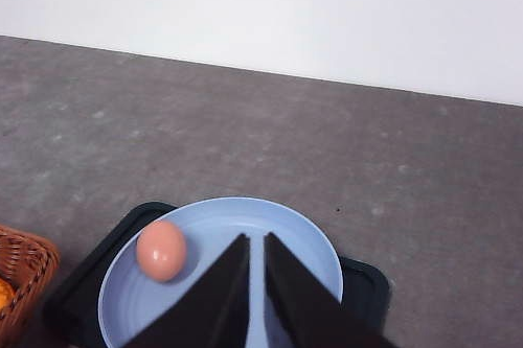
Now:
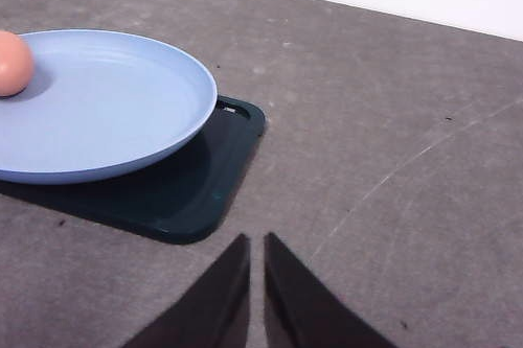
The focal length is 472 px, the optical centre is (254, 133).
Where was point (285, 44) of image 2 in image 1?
[401, 168]
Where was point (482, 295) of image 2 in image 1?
out of view
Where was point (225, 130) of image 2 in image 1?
[354, 305]
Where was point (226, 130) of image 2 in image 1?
[354, 305]
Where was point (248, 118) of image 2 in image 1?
[373, 288]
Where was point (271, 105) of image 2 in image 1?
[393, 260]
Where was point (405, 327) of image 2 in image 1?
out of view
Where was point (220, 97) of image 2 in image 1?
[344, 262]
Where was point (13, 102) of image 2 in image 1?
[174, 284]
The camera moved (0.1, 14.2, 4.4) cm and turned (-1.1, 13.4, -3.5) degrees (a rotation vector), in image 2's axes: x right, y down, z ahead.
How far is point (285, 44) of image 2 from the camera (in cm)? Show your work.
Same point in image 1: (401, 168)
Lens distortion: small
With the camera's turn undone = (401, 168) rotated by (1.1, -13.4, 3.5) degrees = (284, 163)
Parallax in y = 163 − 44 = 119 px
Pixels from centre = 163 − 133 = 30 px
Depth = (focal length × move down − pixels from centre × move ahead) / parallax = (472 × 14.2 − 30 × 4.4) / 119 = (6702.4 − 132) / 119 = 6570.4 / 119 = 55.2 cm
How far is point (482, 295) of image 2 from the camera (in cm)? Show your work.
Same point in image 1: out of view, so can't triangulate
Estimated depth ≈ 27.6 cm
